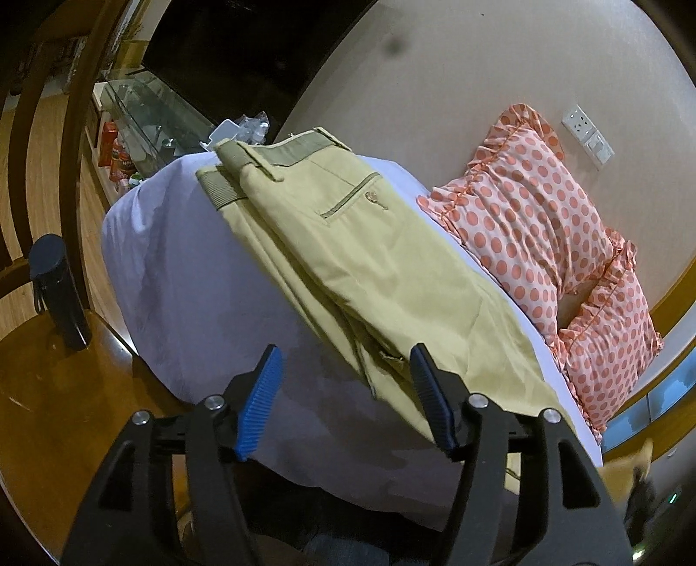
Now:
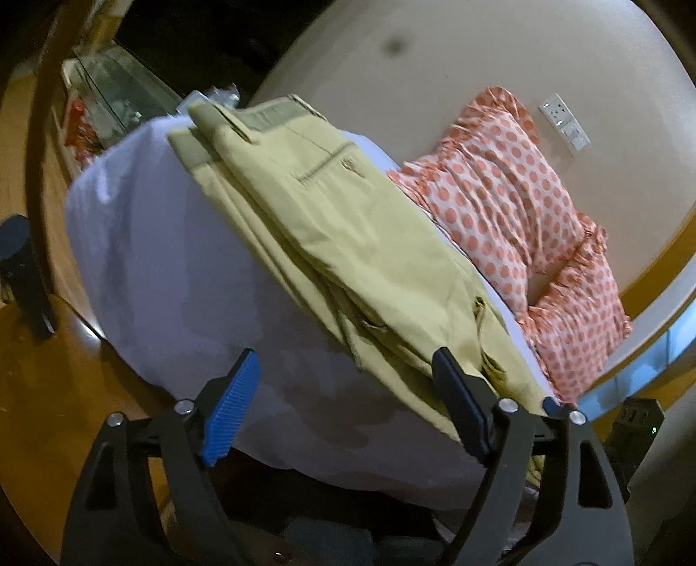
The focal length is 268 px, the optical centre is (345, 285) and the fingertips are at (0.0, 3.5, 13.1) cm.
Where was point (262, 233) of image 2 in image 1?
[286, 269]
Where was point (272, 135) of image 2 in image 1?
[296, 170]
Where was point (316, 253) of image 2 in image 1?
[336, 289]
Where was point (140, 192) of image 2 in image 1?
[173, 224]
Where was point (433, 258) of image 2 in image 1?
[456, 286]
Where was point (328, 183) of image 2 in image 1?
[351, 217]
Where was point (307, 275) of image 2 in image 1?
[327, 309]
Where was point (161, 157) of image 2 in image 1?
[191, 193]
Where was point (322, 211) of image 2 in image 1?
[343, 247]
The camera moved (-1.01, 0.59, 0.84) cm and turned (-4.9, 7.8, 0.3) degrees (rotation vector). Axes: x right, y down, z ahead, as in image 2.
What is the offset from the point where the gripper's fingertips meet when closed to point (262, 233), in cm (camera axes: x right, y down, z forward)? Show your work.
Same point in image 1: (286, 269)
Lens distortion: too large to triangulate
Estimated depth: about 13.0 cm
Right of the camera: about -4.2 cm
Down from the camera: about -2.7 cm
From the fingertips = (right, down, depth) - fingertips = (-4.2, -2.7, 13.0) - (0.0, 3.5, 13.1) = (-4.2, -6.2, -0.1) cm
Between the fingers? no
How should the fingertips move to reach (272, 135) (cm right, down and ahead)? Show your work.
Same point in image 1: (296, 170)
Lens distortion: too large to triangulate
Estimated depth: about 18.3 cm
Right of the camera: about -5.8 cm
Down from the camera: about -12.0 cm
From the fingertips = (right, down, depth) - fingertips = (-5.8, -12.0, 18.3) - (0.0, 3.5, 13.1) = (-5.8, -15.5, 5.2) cm
Between the fingers? no
